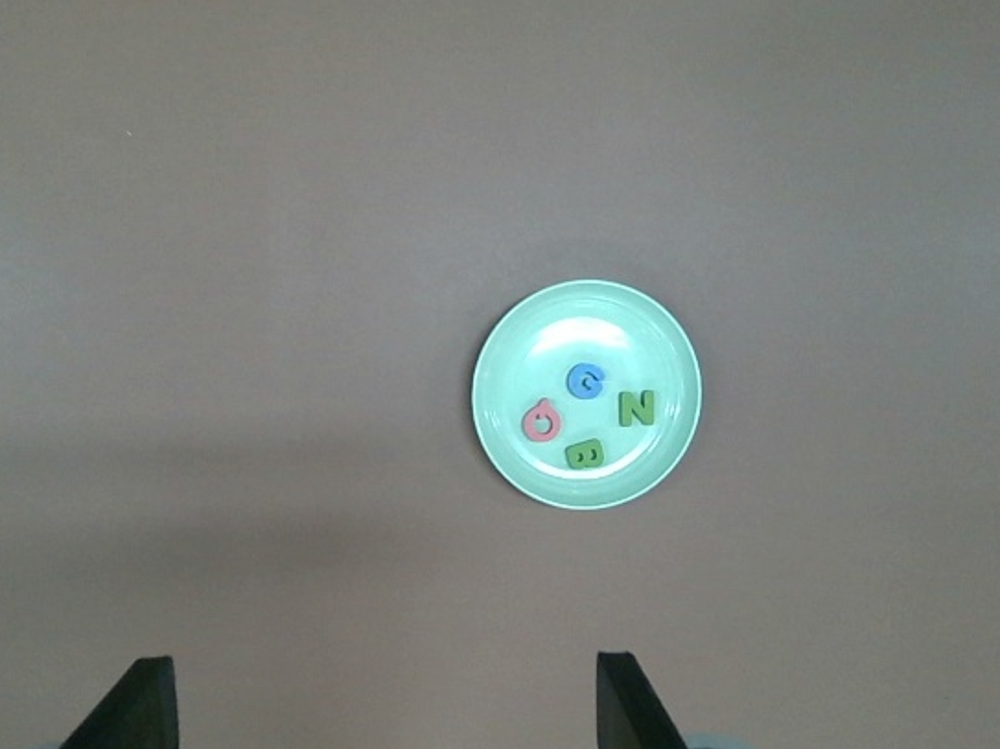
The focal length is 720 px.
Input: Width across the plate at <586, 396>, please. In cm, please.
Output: It's about 19.7 cm across.
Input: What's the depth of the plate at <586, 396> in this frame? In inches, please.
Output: The plate at <586, 396> sits about 24.7 in away.
